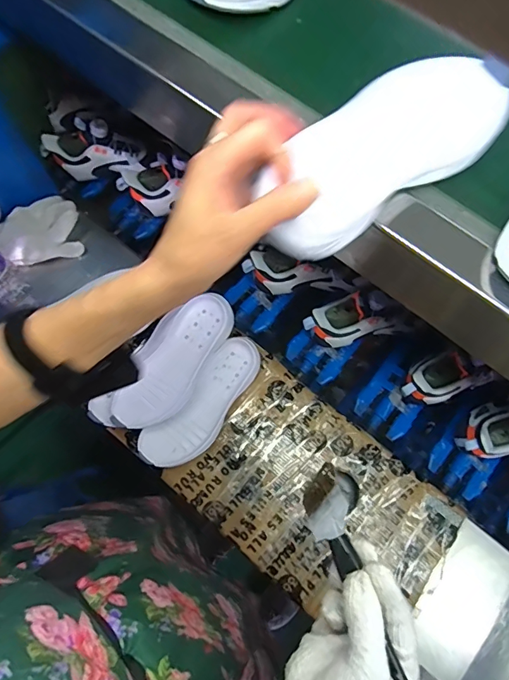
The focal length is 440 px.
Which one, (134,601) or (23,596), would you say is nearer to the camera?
(23,596)

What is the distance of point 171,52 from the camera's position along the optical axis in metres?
0.68

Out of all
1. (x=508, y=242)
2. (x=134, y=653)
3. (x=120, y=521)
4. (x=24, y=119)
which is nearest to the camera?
(x=508, y=242)

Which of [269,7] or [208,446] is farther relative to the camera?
[208,446]

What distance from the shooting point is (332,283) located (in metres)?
0.72

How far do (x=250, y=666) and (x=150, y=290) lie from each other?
1.487 feet

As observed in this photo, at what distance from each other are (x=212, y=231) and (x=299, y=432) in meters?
0.44

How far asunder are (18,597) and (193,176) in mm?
277

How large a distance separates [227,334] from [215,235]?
386 mm

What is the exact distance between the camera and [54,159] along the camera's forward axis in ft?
2.61

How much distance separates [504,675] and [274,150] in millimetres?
1176

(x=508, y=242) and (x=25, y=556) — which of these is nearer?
(x=508, y=242)

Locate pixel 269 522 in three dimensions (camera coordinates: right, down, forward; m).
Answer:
(0.021, 0.254, 0.609)

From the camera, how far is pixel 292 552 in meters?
0.60

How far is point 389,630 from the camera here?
313 millimetres

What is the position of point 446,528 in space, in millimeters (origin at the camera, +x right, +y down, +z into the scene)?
(269, 265, 600)

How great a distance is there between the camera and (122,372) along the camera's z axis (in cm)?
65.9

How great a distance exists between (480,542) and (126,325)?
0.57 metres

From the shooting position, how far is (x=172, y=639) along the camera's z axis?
0.38 metres

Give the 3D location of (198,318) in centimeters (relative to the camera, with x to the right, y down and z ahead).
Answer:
(-8.1, -3.1, 65.2)

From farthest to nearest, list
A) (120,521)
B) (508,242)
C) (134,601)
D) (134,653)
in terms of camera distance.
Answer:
(120,521) → (134,601) → (134,653) → (508,242)

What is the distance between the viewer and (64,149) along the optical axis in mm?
785

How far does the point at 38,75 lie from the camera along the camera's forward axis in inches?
26.34
